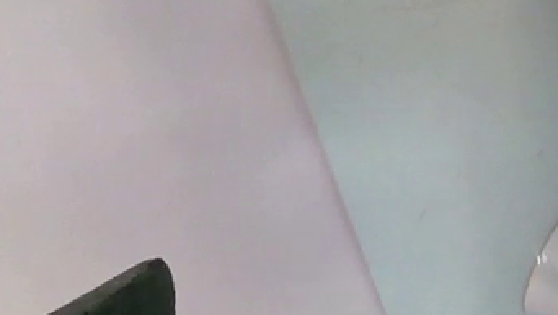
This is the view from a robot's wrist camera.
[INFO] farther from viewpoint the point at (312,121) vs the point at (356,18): The point at (312,121)
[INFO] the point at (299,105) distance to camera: 0.532 m
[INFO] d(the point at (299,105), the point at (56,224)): 0.195 m
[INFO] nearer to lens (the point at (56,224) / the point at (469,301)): The point at (56,224)
